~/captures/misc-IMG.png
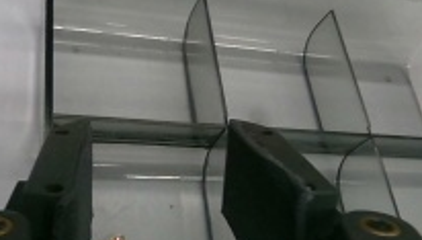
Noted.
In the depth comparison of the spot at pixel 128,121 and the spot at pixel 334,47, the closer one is the spot at pixel 128,121.
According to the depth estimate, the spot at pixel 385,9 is twenty-one centimetres from the camera.
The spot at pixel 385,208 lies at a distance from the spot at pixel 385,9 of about nine centimetres.
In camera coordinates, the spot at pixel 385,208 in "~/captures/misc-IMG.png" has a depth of seventeen centimetres.
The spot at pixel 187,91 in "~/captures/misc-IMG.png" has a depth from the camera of eighteen centimetres.
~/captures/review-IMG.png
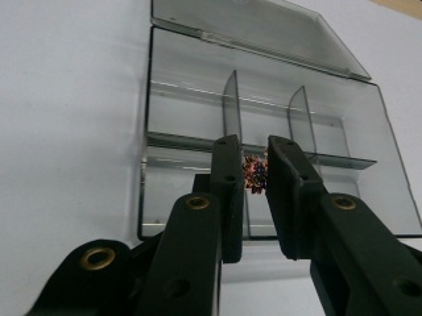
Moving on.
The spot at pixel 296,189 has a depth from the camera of eight centimetres.
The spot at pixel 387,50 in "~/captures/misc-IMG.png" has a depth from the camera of twenty-four centimetres.
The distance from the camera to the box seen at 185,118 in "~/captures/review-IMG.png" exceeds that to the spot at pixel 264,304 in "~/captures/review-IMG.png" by three centimetres.
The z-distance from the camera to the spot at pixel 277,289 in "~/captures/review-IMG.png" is eighteen centimetres.
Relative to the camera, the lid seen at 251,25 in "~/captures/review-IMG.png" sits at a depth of twenty-six centimetres.
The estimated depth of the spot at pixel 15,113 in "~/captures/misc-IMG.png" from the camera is fifteen centimetres.
